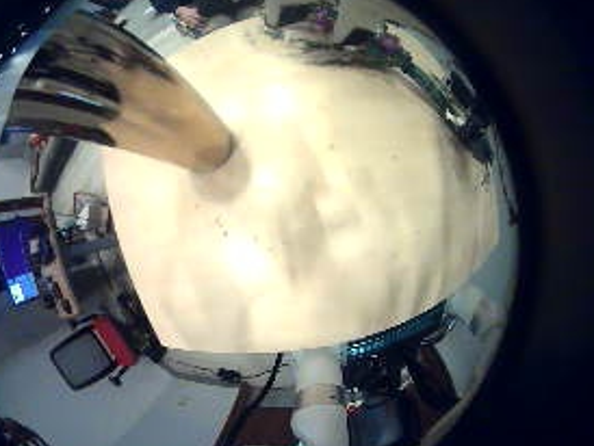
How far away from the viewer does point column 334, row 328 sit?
11.5 inches
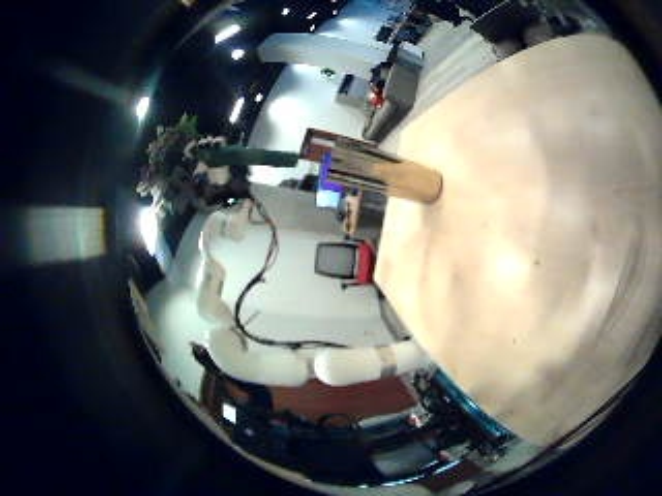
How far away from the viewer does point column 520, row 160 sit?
8.5 inches
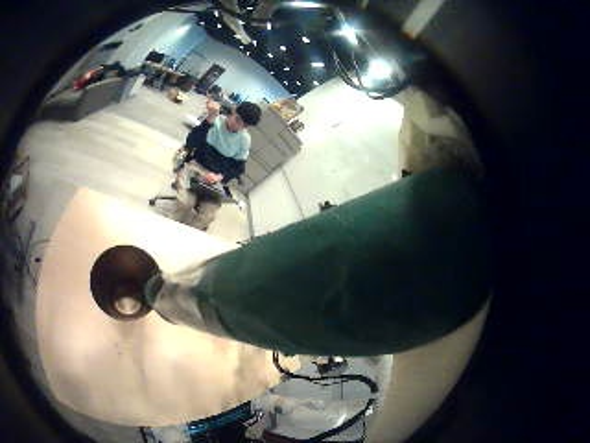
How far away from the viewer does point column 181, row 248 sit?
20.2 inches
